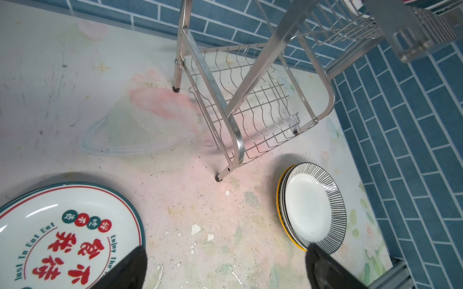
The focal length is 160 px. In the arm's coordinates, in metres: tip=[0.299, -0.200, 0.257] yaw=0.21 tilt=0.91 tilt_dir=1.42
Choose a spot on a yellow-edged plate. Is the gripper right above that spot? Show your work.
Yellow-edged plate: pixel (277, 200)
Where the gripper would land: (172, 228)
Offset right in the picture ≈ 0.223 m
Offset up in the picture ≈ 0.054 m
Picture right, in the arm's axes = (cos(yaw), sin(yaw)) = (cos(0.21), sin(0.21)) = (0.978, 0.208)
Picture up, in the arm's axes = (-sin(yaw), cos(yaw)) = (-0.208, 0.978)
Move = offset right × picture right + offset up × picture up = 0.223 × (0.978, 0.208) + 0.054 × (-0.208, 0.978) = (0.207, 0.099) m
Goal = tip + move = (0.299, -0.200) + (0.207, 0.099) = (0.506, -0.101) m
Distance to move = √(0.207² + 0.099²) = 0.229 m
Lined up (within 0.02 m)? 0.229 ≥ 0.02, so no
